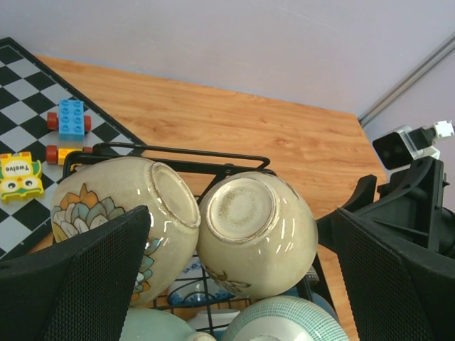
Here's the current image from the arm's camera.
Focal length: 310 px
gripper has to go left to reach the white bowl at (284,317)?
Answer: no
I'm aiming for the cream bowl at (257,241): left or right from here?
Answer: right
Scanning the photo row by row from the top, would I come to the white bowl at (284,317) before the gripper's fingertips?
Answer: no
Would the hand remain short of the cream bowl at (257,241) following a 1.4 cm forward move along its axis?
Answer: yes
